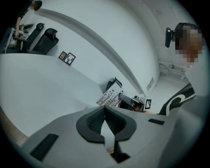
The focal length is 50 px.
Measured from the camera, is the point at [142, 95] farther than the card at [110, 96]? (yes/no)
Yes.
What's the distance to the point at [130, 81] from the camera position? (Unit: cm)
131.1 centimetres.
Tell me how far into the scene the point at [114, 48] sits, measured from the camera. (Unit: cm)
75.4 centimetres.
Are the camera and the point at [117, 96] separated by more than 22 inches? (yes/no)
No.
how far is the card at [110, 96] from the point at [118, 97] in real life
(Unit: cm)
4.4 centimetres.
